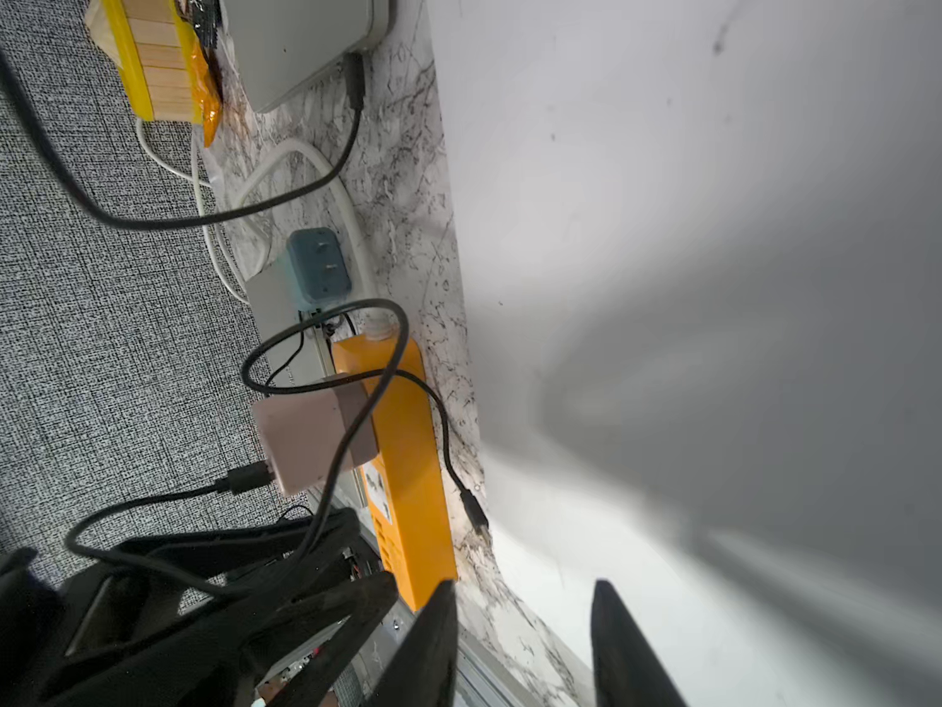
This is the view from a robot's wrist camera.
can u tell if the orange rectangular power strip is left or right of gripper
Answer:
left
how much further forward from the jaw tips to the orange rectangular power strip
Answer:
4.6 in
